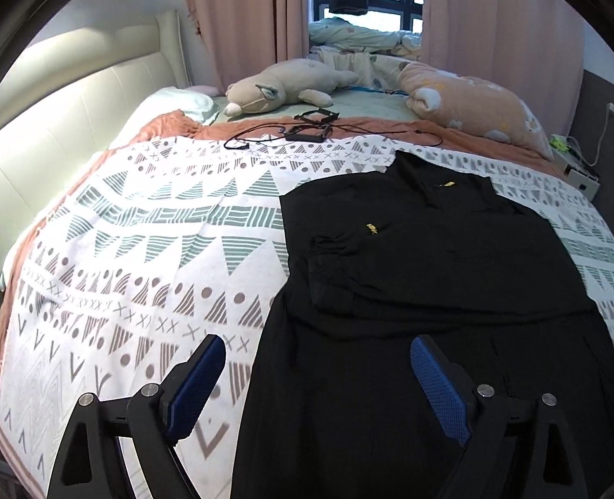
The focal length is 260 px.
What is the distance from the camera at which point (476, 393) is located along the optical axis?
2.34 inches

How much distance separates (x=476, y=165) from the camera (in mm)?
520

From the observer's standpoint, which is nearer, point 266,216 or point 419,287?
point 419,287

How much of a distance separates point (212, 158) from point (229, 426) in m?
0.57

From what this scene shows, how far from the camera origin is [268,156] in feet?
1.81

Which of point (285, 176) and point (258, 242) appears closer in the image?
point (258, 242)

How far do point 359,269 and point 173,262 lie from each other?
265mm

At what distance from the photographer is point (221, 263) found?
1.113 ft

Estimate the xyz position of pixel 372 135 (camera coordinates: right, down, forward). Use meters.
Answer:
(0.162, -0.290, 0.588)

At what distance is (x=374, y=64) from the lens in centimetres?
108.7

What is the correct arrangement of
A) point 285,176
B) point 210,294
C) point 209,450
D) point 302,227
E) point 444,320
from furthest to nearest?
point 285,176 > point 302,227 > point 210,294 > point 444,320 > point 209,450

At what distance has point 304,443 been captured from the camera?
0.551 ft

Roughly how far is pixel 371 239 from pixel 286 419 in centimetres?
24.1

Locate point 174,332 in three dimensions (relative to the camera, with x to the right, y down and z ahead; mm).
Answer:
(-153, 92, 254)

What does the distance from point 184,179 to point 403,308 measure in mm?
514

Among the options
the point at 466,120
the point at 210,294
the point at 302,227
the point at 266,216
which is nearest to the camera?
the point at 210,294

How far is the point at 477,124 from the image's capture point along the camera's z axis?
2.176 feet

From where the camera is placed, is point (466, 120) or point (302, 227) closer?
point (302, 227)

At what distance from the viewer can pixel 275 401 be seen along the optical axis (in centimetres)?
19.2

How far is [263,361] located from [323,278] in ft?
0.38

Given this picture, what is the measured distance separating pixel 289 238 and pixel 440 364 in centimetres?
28.1

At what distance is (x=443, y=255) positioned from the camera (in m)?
0.31

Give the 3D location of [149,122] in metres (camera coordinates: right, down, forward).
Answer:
(-0.573, -0.472, 0.717)
